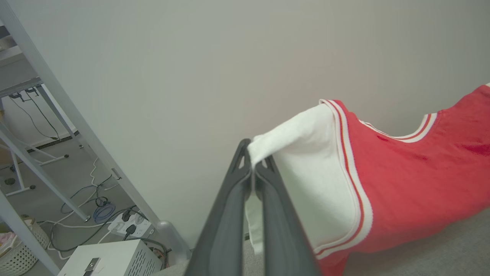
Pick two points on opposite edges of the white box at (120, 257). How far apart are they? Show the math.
Physical size: about 27.8 cm
Opposite edges: (70, 257), (157, 257)
Size in the image = 157 - 70 = 87 px
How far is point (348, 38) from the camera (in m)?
0.36
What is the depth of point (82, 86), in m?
0.34
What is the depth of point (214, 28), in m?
0.32
